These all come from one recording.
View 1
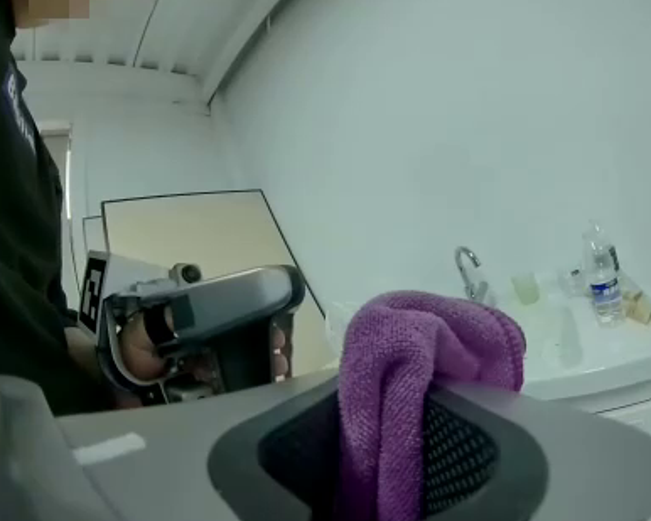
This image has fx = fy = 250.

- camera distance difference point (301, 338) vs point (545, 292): 28.6 in
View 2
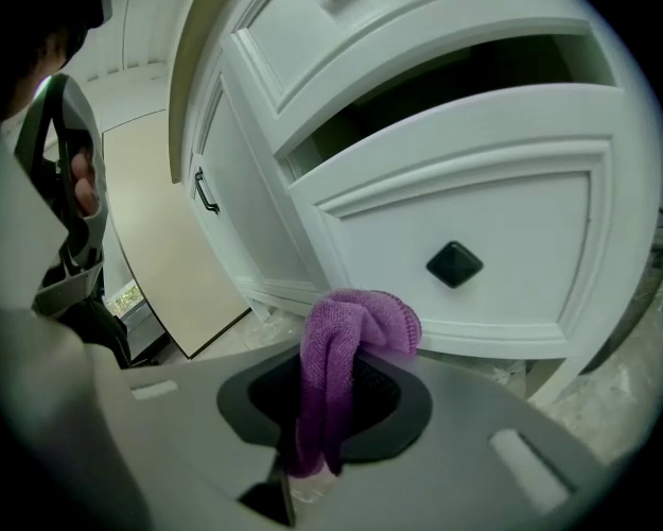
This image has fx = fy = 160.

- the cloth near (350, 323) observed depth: 3.2 in
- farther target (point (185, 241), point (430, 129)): point (185, 241)
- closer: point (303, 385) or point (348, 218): point (303, 385)
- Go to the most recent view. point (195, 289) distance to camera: 28.8 in
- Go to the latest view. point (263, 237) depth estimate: 10.8 in
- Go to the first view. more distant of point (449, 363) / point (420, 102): point (420, 102)
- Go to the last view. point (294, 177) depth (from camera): 6.5 in
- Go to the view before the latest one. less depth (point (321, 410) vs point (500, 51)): point (321, 410)
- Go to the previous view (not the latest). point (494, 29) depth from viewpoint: 22.1 in
